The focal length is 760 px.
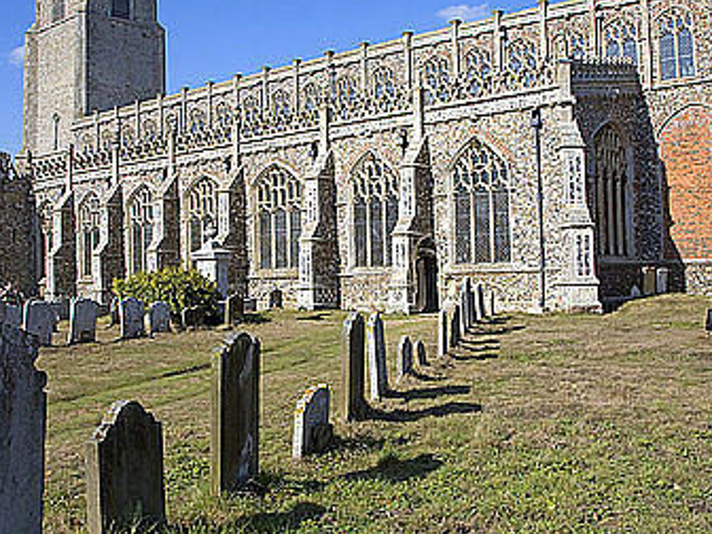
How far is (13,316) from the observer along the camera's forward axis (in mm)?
18997

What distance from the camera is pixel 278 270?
3056 centimetres

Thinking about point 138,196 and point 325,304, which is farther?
point 138,196

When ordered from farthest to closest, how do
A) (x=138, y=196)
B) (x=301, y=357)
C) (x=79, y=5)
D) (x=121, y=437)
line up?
(x=79, y=5) → (x=138, y=196) → (x=301, y=357) → (x=121, y=437)

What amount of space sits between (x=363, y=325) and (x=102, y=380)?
6.52 metres

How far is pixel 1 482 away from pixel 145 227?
33339mm

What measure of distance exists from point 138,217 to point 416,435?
101ft

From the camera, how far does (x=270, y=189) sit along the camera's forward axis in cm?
3106

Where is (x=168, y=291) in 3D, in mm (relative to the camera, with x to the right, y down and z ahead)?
(-5509, 706, 22270)

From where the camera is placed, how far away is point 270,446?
304 inches

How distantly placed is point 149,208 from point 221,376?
3124cm

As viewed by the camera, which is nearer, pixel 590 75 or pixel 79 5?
pixel 590 75

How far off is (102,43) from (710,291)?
136 feet

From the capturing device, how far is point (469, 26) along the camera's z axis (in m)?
33.8

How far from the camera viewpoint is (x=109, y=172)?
3783 cm

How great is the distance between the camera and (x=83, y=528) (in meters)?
5.30

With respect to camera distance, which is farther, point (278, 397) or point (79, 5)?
point (79, 5)

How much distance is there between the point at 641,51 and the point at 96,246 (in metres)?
26.2

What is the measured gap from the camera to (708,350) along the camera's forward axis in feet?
44.9

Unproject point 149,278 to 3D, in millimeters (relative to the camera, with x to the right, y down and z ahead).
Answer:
(-6286, 345, 23057)

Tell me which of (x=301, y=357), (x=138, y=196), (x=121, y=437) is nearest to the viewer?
(x=121, y=437)

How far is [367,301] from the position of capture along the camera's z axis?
89.9 ft

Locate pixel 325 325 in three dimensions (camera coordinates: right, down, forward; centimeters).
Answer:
(-89, 167, 2185)
